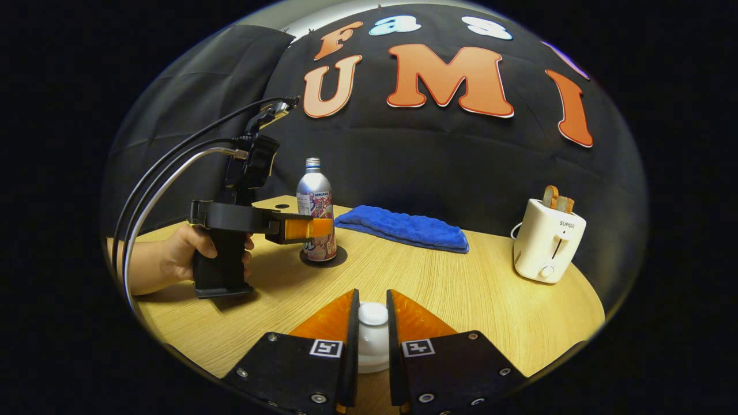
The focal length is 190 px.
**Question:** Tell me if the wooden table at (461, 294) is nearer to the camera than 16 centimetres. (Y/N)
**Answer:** N.

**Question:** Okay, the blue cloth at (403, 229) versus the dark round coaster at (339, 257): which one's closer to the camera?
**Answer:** The dark round coaster is closest.

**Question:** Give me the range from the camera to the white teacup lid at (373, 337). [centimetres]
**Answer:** The white teacup lid at (373, 337) sits about 9.1 centimetres away.

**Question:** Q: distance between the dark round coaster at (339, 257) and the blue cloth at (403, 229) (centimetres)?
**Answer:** Close to 18.9 centimetres.

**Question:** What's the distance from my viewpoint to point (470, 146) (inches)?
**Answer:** Around 16.6 inches.

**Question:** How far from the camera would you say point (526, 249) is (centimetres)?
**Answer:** Around 27.0 centimetres.

